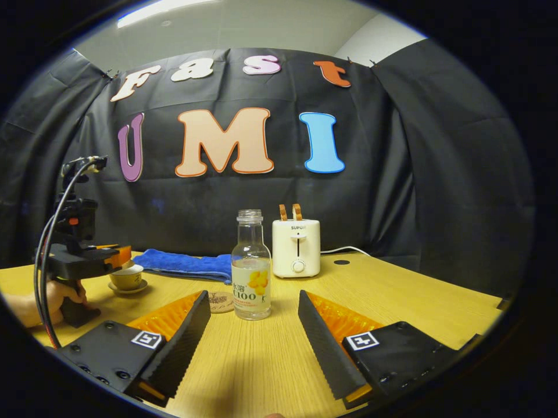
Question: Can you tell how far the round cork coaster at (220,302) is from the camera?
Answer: ~33.5 centimetres

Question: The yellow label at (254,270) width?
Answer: ~6.0 centimetres

